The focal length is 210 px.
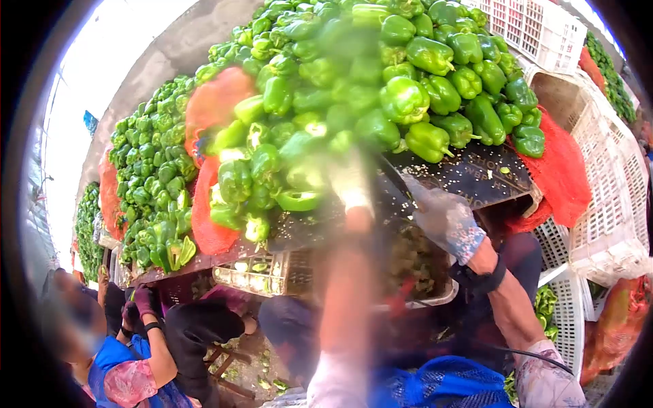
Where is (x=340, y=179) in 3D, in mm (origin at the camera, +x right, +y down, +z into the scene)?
(-9, -65, 437)

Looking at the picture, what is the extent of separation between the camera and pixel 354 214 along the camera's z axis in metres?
0.361

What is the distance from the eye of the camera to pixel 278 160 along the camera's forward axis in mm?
448

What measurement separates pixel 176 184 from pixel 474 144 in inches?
41.27

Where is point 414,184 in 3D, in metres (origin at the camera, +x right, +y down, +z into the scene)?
(0.155, -0.060, 0.447)

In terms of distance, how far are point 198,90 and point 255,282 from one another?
70.1 cm

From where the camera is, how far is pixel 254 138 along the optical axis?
1.666ft

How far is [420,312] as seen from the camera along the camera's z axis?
0.591 m

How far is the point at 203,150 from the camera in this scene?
62.4 cm

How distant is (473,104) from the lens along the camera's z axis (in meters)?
0.412

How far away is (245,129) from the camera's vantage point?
1.744 feet

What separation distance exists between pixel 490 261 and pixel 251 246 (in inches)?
20.85

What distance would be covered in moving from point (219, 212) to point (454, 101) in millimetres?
652

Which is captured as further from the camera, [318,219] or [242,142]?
[242,142]

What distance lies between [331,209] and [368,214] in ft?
0.389

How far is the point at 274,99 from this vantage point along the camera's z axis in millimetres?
493

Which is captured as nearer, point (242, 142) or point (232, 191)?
point (232, 191)

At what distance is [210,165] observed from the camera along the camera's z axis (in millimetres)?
557

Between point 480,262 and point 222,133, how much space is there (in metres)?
0.687

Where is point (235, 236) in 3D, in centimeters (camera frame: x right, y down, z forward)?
(-30.6, 7.1, 52.4)
